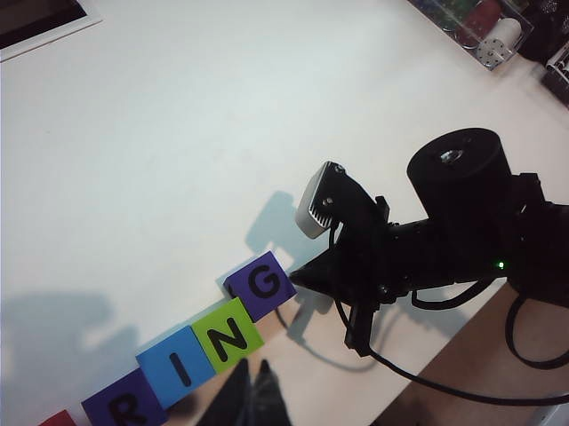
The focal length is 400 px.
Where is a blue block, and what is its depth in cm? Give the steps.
Location: (176, 366)
Opposite edges: (161, 342), (190, 391)
Size in the image = sqrt((190 - 161)**2 + (391 - 342)**2) = 57 px
True size ~ 4.9 cm
Distance from the camera = focal length * true size / size in the image = 400 * 4.9 / 57 = 34.4 cm
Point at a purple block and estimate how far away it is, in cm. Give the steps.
Location: (261, 284)
Opposite edges: (245, 266), (274, 308)
Size in the image = sqrt((274 - 245)**2 + (308 - 266)**2) = 51 px
True size ~ 4.9 cm
Distance from the camera = focal length * true size / size in the image = 400 * 4.9 / 51 = 38.4 cm
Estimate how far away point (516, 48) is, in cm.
60.3
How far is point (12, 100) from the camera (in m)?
0.43
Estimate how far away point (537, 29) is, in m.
0.61
